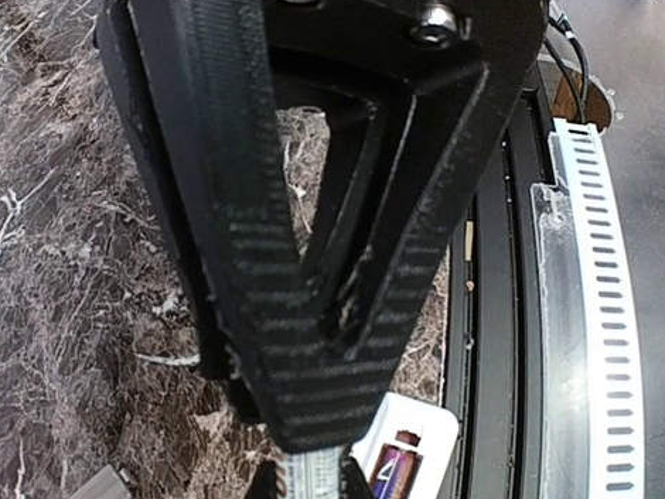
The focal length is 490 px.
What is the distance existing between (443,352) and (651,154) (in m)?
0.245

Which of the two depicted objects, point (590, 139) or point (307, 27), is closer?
point (307, 27)

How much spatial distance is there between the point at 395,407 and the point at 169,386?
12.9 centimetres

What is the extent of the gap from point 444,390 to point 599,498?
11.2 cm

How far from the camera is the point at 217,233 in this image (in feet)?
0.179

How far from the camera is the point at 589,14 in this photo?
431 mm

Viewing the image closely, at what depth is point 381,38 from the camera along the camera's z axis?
0.205 feet

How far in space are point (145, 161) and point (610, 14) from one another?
55.2 cm

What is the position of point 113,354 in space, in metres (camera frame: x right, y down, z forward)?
(-0.133, 0.066, 0.273)

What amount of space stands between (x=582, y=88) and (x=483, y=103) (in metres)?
0.383

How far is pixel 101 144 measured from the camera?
36.1cm

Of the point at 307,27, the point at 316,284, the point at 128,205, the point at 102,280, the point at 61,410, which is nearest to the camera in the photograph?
the point at 307,27

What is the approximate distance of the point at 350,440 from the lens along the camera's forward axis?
0.070 meters

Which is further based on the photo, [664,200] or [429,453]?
[664,200]

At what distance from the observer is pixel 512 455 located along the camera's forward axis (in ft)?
0.793

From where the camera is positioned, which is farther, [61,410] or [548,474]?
[61,410]

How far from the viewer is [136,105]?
70mm

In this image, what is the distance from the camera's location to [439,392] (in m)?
0.258

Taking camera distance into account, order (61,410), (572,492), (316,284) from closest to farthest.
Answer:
1. (316,284)
2. (572,492)
3. (61,410)

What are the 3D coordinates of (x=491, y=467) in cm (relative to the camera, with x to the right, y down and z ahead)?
(8.6, 11.7, 23.5)

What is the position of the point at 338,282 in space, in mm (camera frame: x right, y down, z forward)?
(1, 5, 77)

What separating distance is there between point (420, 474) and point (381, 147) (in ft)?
0.625

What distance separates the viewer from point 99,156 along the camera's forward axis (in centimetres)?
35.5
